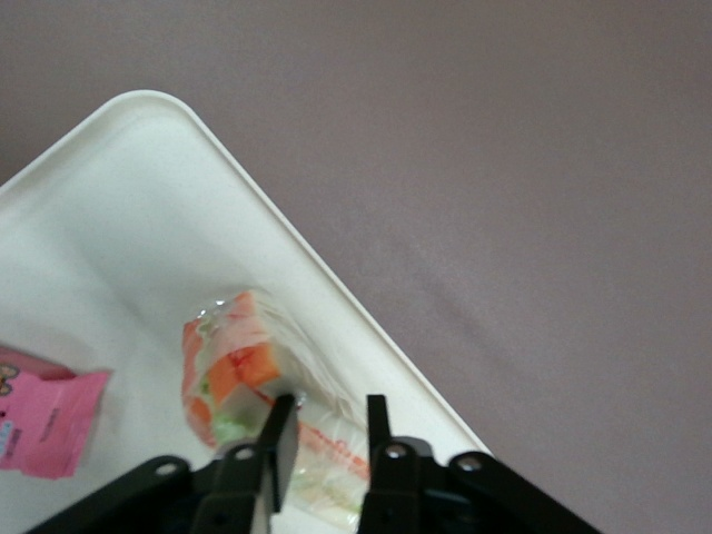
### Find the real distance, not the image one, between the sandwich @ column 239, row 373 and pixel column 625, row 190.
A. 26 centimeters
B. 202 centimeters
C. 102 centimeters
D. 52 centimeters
A

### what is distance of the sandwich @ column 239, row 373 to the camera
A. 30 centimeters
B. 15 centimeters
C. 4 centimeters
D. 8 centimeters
B

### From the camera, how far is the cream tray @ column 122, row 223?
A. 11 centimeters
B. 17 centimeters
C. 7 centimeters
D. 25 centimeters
D

